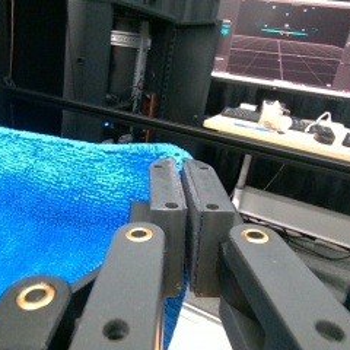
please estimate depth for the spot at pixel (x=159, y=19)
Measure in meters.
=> The depth is 1.708 m.
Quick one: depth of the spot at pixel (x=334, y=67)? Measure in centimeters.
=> Depth: 132.5 cm.
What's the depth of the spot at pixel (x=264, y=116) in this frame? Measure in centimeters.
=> Roughly 116.4 cm from the viewpoint.
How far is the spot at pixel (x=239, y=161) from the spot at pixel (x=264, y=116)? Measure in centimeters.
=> Straight line: 77.2 cm.
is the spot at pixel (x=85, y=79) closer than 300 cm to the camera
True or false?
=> true
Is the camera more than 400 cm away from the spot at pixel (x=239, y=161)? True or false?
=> false
